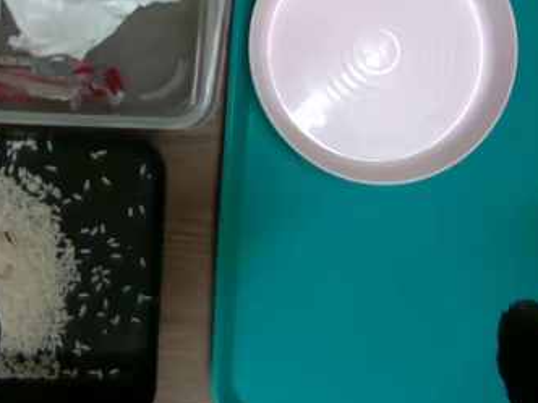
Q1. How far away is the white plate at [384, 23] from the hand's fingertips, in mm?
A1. 319

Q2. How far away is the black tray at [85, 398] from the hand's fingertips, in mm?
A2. 330

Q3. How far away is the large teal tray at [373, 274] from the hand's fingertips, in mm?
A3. 308

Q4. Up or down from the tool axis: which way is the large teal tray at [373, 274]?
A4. down

